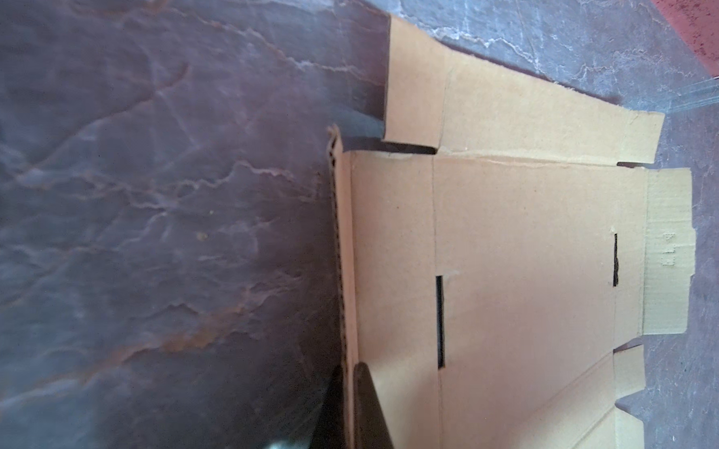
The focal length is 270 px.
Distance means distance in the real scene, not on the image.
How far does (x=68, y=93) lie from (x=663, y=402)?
49.8 cm

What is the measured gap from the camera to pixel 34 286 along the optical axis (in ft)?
0.199

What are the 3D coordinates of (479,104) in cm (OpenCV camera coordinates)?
(5.7, -5.4, 13.3)

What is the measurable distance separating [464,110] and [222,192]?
0.109m

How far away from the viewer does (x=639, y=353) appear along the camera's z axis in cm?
25.4

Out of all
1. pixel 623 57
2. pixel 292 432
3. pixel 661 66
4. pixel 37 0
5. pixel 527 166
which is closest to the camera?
pixel 37 0

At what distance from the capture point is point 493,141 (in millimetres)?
138

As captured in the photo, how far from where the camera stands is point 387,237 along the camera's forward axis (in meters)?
0.109

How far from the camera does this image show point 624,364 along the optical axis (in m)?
0.234

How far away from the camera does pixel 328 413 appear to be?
0.071 meters

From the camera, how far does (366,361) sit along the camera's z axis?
0.345 feet

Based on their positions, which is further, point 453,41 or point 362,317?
point 453,41

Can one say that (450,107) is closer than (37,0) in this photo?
No

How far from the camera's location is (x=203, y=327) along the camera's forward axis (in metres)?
0.078

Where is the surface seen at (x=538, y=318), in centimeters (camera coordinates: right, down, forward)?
(10.2, 5.0, 15.9)

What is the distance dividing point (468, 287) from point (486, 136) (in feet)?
0.226

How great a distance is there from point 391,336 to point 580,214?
16.0 centimetres

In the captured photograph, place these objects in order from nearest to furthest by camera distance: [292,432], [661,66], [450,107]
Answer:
[292,432] → [450,107] → [661,66]

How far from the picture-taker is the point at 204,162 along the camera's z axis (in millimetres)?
79

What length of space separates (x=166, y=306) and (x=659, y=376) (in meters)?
0.437

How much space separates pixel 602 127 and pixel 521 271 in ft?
0.451

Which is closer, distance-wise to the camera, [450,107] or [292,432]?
[292,432]

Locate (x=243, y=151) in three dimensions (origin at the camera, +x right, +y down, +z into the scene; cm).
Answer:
(-3.6, -2.1, 8.5)
